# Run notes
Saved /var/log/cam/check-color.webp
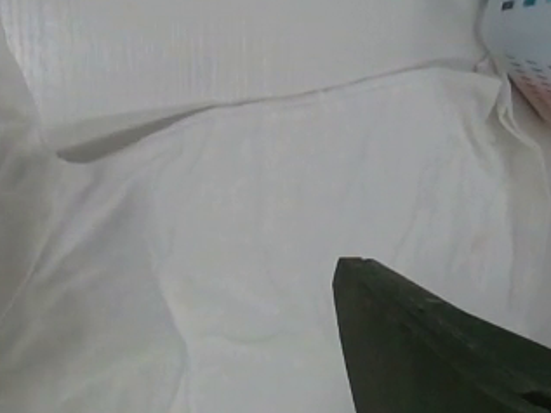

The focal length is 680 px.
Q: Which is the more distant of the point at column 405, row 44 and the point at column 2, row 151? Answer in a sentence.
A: Of the point at column 405, row 44 and the point at column 2, row 151, the one sitting further away is the point at column 405, row 44.
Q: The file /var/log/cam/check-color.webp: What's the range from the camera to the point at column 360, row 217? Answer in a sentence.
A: From the look of it, the point at column 360, row 217 is 368 mm from the camera.
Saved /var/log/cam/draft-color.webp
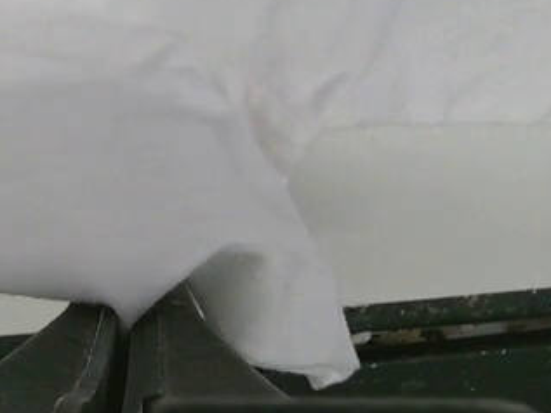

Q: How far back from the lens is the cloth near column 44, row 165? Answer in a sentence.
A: The distance between the lens and the cloth near column 44, row 165 is 188 mm.
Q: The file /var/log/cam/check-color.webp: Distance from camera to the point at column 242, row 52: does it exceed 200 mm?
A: Yes.
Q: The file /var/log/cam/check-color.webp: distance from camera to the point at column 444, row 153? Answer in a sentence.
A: The camera sees the point at column 444, row 153 at a depth of 431 mm.
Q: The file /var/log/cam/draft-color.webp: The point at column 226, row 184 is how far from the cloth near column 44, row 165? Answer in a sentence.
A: Going straight from the cloth near column 44, row 165 to the point at column 226, row 184 covers 55 mm.
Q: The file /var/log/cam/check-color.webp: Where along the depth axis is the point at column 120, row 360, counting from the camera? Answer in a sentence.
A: The point at column 120, row 360 sits 252 mm from the camera.
